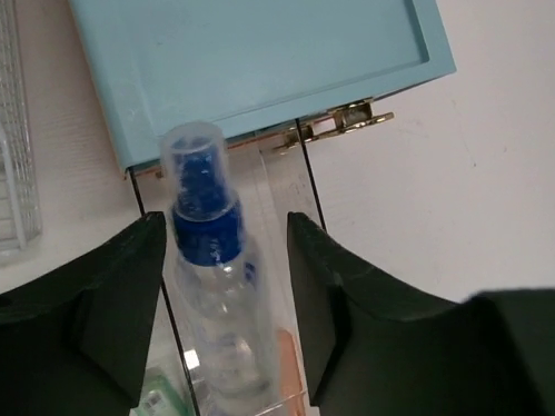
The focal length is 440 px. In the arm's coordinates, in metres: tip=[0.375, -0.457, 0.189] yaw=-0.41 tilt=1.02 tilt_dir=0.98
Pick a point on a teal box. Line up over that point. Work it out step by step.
Teal box: pixel (243, 16)
Spot straight below the gripper: (223, 220)
Offset right in the image ≈ 0.015 m
Offset up in the image ≈ 0.085 m
Image right, in the arm's axes = (cos(yaw), sin(yaw)) = (cos(-0.41), sin(-0.41)) = (0.917, -0.399)
Image up, in the arm's axes = (-sin(yaw), cos(yaw)) = (0.399, 0.917)
Move = offset right × image right + offset up × image up = 0.015 × (0.917, -0.399) + 0.085 × (0.399, 0.917) = (0.048, 0.072) m
Goal = tip + move = (0.375, -0.457) + (0.048, 0.072) = (0.423, -0.385) m
Distance to move = √(0.048² + 0.072²) = 0.087 m
Lined up before the move (within 0.02 m)? 0.087 ≥ 0.02, so no
